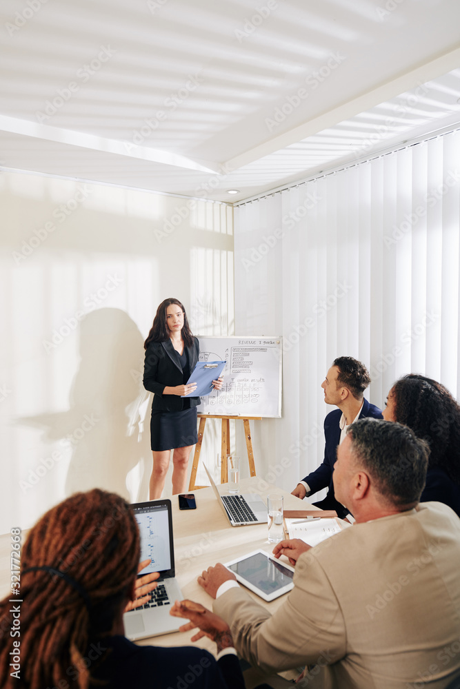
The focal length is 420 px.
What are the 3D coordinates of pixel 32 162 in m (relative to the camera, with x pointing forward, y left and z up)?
(2.98, 1.39, 1.28)

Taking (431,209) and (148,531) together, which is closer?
(148,531)

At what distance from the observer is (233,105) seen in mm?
2430

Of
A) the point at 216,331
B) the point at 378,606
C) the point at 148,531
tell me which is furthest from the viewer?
the point at 216,331

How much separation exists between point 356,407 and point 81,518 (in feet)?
6.79

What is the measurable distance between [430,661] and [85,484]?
2980mm

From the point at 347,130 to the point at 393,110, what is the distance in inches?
12.6

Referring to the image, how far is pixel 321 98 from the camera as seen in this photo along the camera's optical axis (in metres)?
2.37

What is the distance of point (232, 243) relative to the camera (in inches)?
169

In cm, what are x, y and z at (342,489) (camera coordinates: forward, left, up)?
(135, -36, -46)

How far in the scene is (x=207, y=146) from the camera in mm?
2992

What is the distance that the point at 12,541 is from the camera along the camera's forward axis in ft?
5.59

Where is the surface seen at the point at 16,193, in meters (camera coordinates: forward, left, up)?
(3.10, 1.56, 1.10)

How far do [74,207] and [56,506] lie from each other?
301cm

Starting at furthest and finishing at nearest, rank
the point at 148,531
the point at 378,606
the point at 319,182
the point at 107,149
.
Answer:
the point at 319,182 > the point at 107,149 > the point at 148,531 > the point at 378,606

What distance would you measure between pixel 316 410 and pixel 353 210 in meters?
1.57

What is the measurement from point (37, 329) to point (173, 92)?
1947 mm

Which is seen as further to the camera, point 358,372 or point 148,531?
point 358,372

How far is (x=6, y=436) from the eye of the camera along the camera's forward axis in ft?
10.3

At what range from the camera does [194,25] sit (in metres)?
1.77

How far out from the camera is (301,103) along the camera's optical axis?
7.94 feet

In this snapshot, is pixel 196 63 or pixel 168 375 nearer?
pixel 196 63

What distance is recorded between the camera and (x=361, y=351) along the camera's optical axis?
3.06 metres
